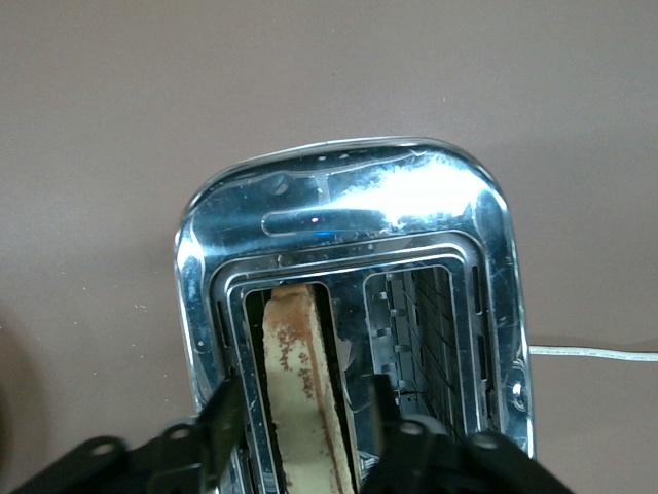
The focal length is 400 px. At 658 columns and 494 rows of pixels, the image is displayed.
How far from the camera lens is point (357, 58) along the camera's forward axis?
33.2 centimetres

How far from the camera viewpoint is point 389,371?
0.291 metres

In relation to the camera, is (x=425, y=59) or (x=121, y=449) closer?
(x=121, y=449)

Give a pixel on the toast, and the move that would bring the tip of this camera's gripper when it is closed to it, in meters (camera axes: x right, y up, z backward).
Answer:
[296,371], offset (-0.001, 0.017, 0.025)

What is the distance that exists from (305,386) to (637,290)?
1.168 feet

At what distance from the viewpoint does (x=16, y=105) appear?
33.8cm

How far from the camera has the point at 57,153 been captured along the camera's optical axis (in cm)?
34.2

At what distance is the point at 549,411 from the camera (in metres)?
0.367

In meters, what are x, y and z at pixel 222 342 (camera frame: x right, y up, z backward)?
(-0.048, -0.041, -0.175)

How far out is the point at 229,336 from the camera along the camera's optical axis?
0.175 m

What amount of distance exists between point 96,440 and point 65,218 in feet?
1.007

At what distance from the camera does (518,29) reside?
12.91 inches

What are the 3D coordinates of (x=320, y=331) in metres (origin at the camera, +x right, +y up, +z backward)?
(-0.005, -0.035, -0.168)

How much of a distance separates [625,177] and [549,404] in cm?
21.5

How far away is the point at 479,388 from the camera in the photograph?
183 millimetres

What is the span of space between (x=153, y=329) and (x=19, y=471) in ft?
0.639

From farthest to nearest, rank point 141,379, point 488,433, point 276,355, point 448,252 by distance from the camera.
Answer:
point 141,379 → point 448,252 → point 276,355 → point 488,433

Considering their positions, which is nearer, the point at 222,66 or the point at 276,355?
the point at 276,355

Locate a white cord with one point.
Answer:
(596, 351)
